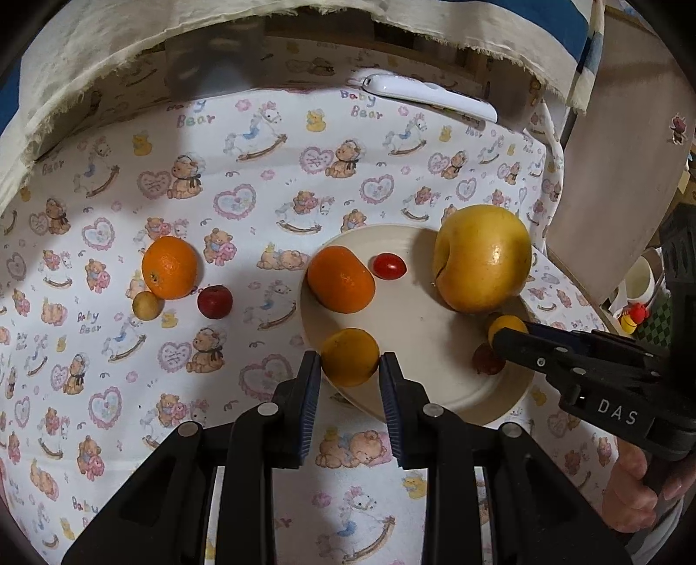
<question>Of the two, the spot at pixel (x=554, y=202) and the spot at pixel (x=242, y=346), which is closest to the camera? Answer in JSON.</question>
<answer>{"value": "spot at pixel (x=242, y=346)"}</answer>
<question>Which lies at a shorter distance from the camera: the spot at pixel (x=234, y=439) or the spot at pixel (x=340, y=430)? Answer in JSON.</question>
<answer>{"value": "spot at pixel (x=234, y=439)"}</answer>
<question>Can you tell how far the spot at pixel (x=443, y=397) is from the camera? Answer in inches. Answer in JSON.</question>
<answer>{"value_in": 6.4}</answer>
